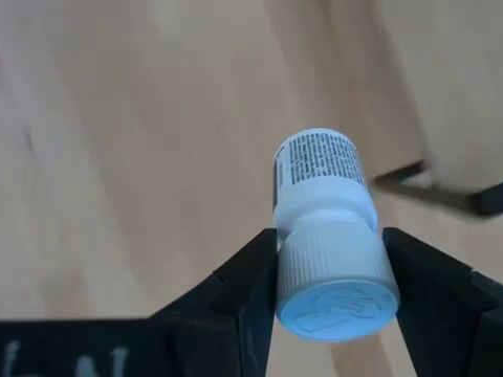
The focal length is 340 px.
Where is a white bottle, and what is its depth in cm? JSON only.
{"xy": [337, 297], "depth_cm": 7.8}
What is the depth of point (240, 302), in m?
0.07
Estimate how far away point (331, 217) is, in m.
0.09
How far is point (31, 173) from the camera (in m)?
0.30
